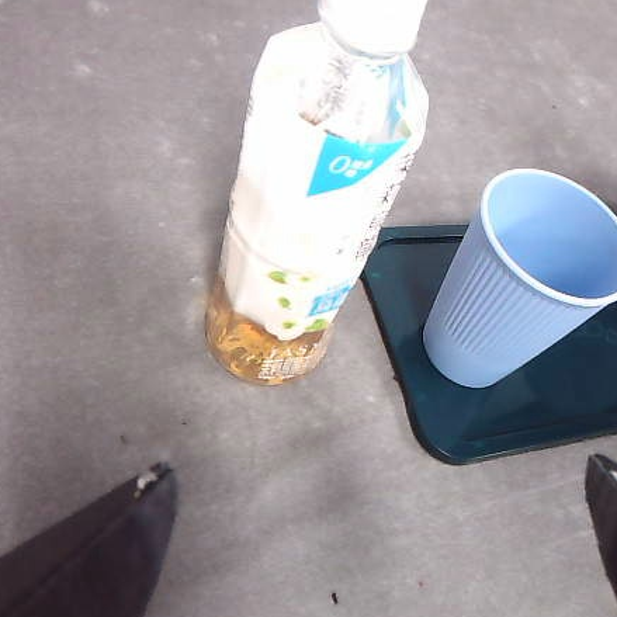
offset to the bottle at (339, 99), gripper frame ... 0.6 inches to the left, 2.6 inches up and 4.2 inches forward
required lateral move for the dark tray at (612, 378) ... Right
the dark tray at (612, 378) depth ... 16.1 inches
